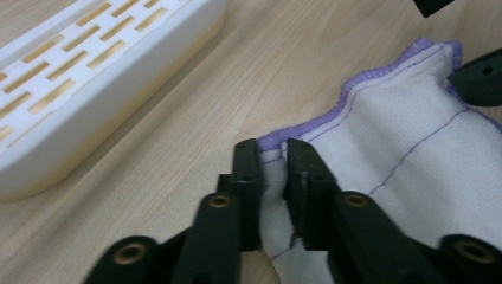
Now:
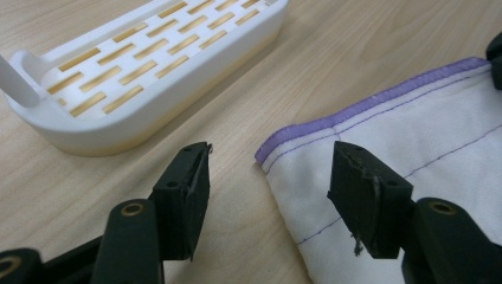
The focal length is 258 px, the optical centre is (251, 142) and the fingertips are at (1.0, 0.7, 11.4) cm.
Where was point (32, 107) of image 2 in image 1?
out of view
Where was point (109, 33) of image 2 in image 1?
[16, 53]
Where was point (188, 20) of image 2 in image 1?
[113, 24]
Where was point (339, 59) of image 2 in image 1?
[296, 43]
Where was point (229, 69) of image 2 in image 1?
[163, 74]
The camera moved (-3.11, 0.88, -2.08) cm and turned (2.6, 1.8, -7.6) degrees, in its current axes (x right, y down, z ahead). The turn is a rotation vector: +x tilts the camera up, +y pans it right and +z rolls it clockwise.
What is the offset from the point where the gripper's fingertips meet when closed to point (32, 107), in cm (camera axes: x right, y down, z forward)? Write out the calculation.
Same point in image 1: out of view, so can't triangulate
Estimated depth ≈ 10.2 cm
Right of the camera = (x - centre x) * depth / focal length = (32 - 251) * 10.2 / 258 = -8.7 cm
Down from the camera = (y - centre y) * depth / focal length = (107 - 142) * 10.2 / 258 = -1.4 cm
Offset = (right, down, depth) - fingertips = (-8.7, -1.4, 10.2) - (1.0, 0.7, 11.4) = (-9.7, -2.1, -1.2) cm
Between the fingers? no
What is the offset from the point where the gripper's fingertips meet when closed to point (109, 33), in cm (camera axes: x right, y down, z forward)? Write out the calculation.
Same point in image 1: (16, 53)
Lens distortion: small
Without the rotation = (16, 53) rotated by (-2.6, -1.8, 7.6) degrees = (18, 33)
Shift in x = 18 - 109 = -91 px
Pixels from centre = 18 - 251 = -233 px
Depth = (focal length * move right - pixels from centre * move ahead) / shift = (258 * (-3.11) - (-233) * (-2.08)) / (-91) = (-802.38 - 484.64) / (-91) = -1287.02 / (-91) = 14.1 cm
Right of the camera = (x - centre x) * depth / focal length = (109 - 251) * 14.1 / 258 = -7.8 cm
Down from the camera = (y - centre y) * depth / focal length = (33 - 142) * 14.1 / 258 = -6.0 cm
Offset = (right, down, depth) - fingertips = (-7.8, -6.0, 14.1) - (1.0, 0.7, 11.4) = (-8.8, -6.7, 2.7) cm
Between the fingers? no
